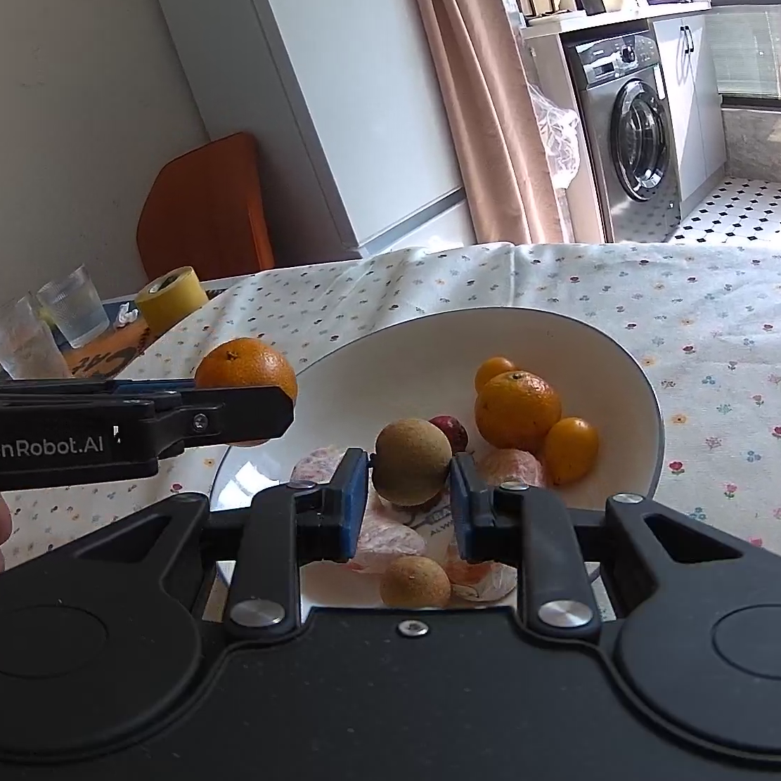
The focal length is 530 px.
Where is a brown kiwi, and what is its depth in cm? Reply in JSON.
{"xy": [413, 463], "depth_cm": 13.5}
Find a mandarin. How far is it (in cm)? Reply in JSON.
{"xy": [517, 410], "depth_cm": 22.8}
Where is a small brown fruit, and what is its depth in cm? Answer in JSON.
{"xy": [415, 583], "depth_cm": 17.5}
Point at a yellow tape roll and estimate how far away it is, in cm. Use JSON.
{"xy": [173, 299], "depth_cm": 53.4}
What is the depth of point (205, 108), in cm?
121.4
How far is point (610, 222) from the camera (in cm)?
162.3
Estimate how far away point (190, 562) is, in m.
0.07
